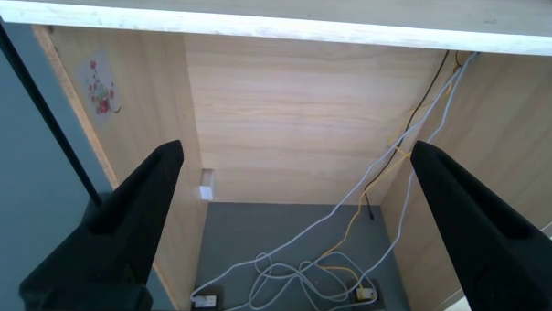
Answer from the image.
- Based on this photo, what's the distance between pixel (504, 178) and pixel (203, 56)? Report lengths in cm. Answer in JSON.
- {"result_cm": 76.7}
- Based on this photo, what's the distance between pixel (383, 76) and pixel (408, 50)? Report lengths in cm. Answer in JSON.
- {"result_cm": 8.7}
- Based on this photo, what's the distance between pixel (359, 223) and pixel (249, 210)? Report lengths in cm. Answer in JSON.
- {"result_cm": 43.6}
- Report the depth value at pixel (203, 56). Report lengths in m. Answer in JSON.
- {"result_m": 0.804}
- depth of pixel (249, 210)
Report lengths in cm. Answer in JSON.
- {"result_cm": 121.2}
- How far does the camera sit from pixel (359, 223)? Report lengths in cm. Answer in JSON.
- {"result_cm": 120.7}
